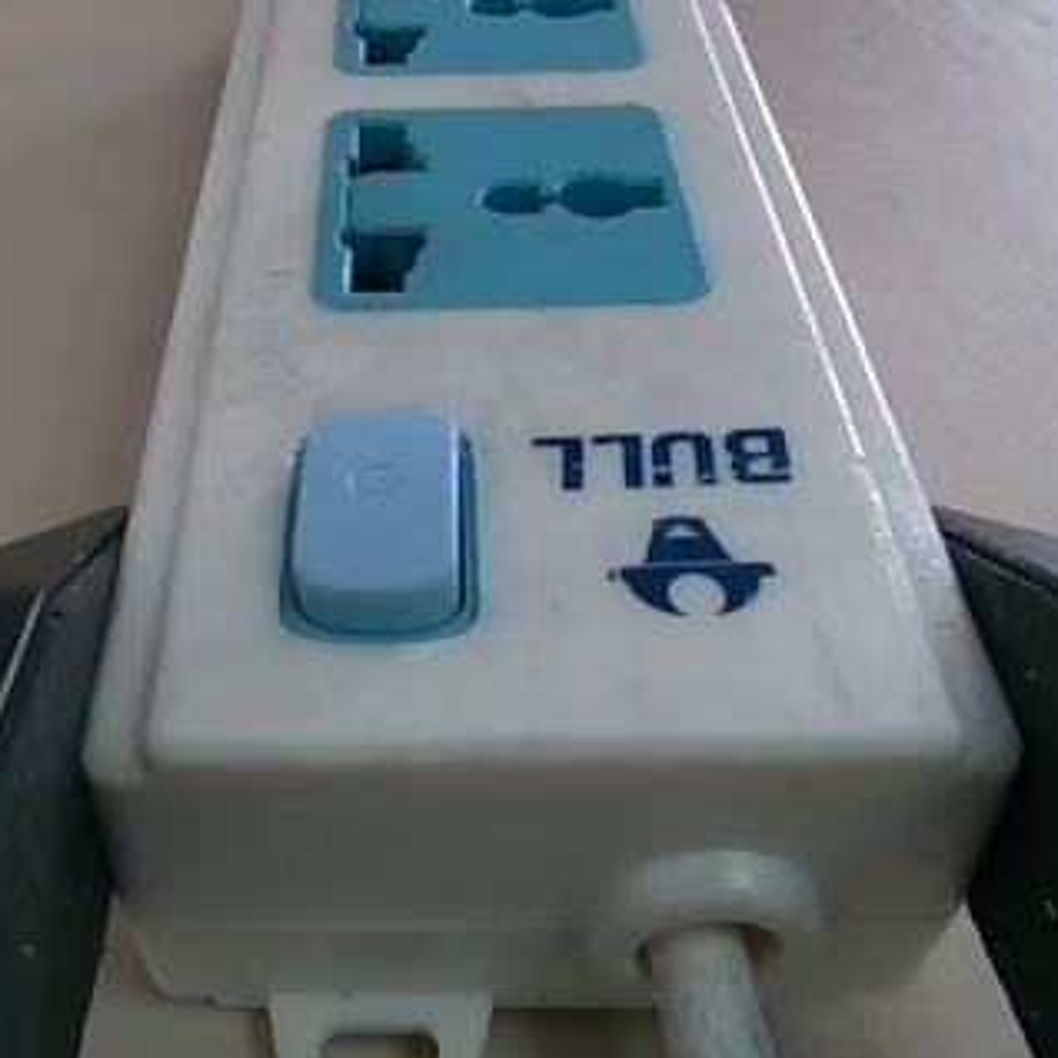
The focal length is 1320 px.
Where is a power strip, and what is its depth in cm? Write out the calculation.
Pixel: (540, 284)
Edges: (127, 548), (852, 327)
Apparent size = sqrt((852 - 127)**2 + (548 - 327)**2) = 758 px
Real size ~ 5.9 cm
Distance from the camera = focal length * real size / apparent size = 1320 * 5.9 / 758 = 10.3 cm
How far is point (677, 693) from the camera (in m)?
0.08
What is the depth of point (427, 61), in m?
0.14
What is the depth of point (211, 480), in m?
0.09
